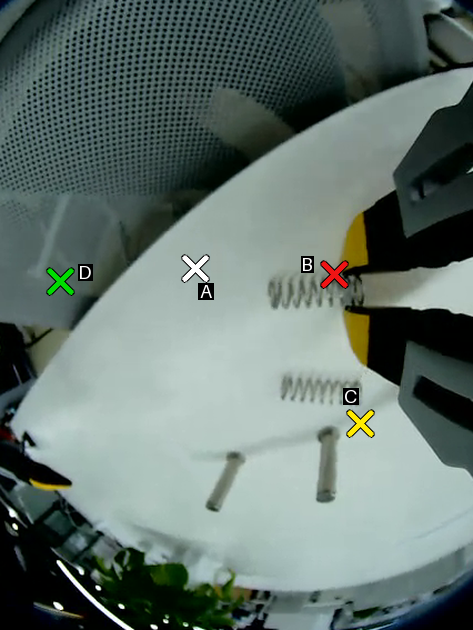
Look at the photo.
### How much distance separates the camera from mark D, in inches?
Looking through the camera, mark D is about 6.5 in away.

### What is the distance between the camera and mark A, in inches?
The z-distance from the camera to mark A is 5.8 in.

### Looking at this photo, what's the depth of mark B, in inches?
In camera coordinates, mark B has a depth of 4.8 in.

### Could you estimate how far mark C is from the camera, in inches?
From the lens, mark C is about 5.5 in away.

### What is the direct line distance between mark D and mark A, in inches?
Mark D and mark A are 5.2 in apart.

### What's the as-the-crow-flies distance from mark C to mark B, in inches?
The distance separating mark C and mark B is roughly 4.3 in.

